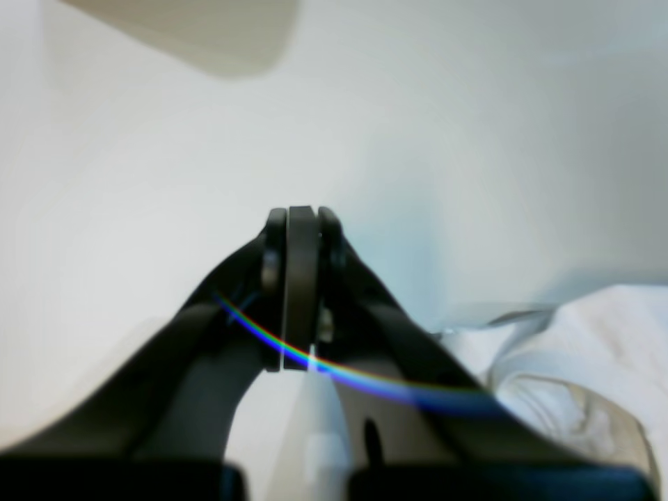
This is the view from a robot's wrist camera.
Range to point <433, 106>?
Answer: 29.8 centimetres
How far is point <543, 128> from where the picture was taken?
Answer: 31.6 centimetres
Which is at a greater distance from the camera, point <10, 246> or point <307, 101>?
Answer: point <307, 101>
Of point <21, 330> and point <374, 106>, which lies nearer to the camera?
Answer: point <21, 330>
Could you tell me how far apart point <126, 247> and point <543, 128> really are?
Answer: 32.0 centimetres
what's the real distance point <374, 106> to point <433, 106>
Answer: 4.9 centimetres
